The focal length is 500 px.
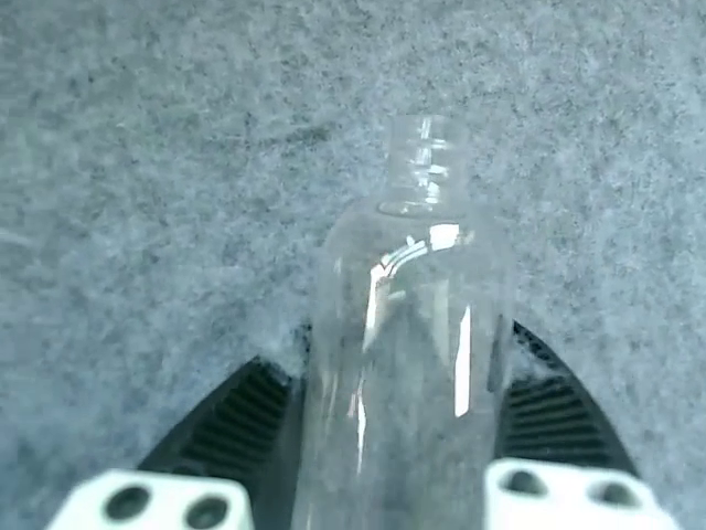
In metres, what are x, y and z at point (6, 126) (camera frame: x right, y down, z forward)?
(-0.077, -0.031, 0.110)

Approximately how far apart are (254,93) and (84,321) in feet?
0.22

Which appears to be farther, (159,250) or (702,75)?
(702,75)

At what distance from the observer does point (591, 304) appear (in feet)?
0.46

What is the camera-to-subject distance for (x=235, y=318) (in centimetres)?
11.7

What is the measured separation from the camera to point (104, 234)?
112 millimetres

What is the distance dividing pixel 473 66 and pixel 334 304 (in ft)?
0.26

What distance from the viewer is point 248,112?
124 mm

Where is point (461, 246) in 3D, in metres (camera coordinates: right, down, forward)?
(0.028, -0.004, 0.125)

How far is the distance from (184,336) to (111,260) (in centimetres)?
2.3

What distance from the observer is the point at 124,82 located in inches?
4.62

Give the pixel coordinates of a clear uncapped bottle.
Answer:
(412, 275)

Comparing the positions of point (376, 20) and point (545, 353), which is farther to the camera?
point (376, 20)

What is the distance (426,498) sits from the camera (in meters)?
0.12

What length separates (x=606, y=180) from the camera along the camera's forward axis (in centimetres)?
14.7

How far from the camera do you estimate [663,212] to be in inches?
5.95

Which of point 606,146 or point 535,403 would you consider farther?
point 606,146

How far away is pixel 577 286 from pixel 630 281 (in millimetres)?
18
